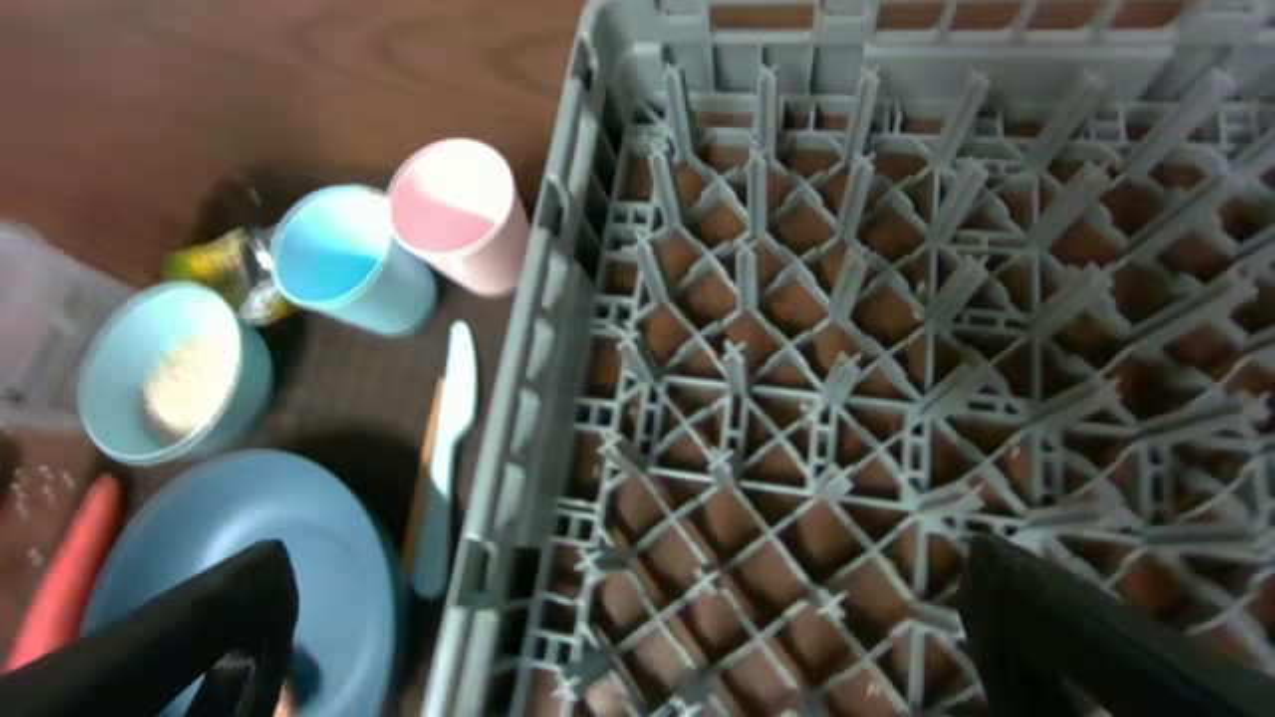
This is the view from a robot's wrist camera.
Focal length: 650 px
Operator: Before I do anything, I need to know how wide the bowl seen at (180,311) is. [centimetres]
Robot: 11.7
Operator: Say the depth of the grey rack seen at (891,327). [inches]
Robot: 15.0
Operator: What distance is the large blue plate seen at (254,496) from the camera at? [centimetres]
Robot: 40.2
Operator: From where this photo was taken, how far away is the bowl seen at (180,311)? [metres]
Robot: 0.440
